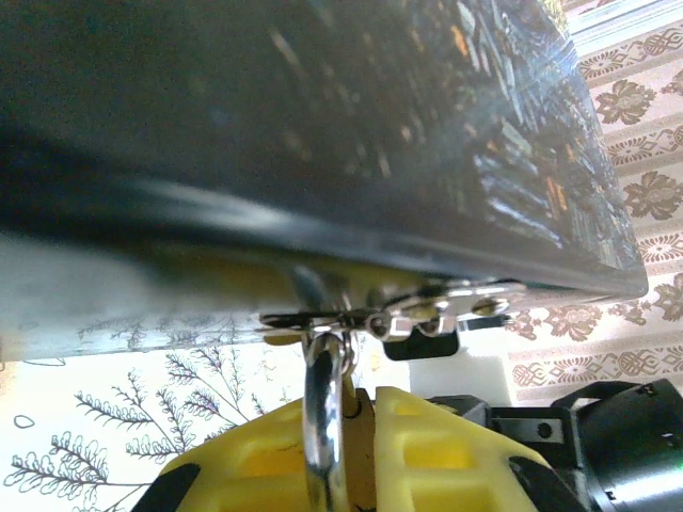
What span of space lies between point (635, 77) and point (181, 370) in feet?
2.315

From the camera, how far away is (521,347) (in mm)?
596

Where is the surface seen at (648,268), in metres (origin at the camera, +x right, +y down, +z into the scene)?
(0.403, 0.015, 0.547)

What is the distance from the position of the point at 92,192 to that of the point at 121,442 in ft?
0.389

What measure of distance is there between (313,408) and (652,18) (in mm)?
758

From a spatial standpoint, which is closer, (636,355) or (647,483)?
(647,483)

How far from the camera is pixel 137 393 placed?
127 mm

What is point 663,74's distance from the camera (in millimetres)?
569

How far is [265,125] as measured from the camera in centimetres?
3.6

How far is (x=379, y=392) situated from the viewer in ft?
0.284

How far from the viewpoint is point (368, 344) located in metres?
0.301

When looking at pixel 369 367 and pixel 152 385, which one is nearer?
pixel 152 385

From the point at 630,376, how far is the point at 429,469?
61.1 centimetres

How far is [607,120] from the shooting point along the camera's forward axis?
0.591 m

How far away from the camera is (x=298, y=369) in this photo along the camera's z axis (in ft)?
0.694

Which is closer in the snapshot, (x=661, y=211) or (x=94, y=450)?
(x=94, y=450)

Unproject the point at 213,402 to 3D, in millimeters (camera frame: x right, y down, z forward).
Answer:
(-49, 55, 155)
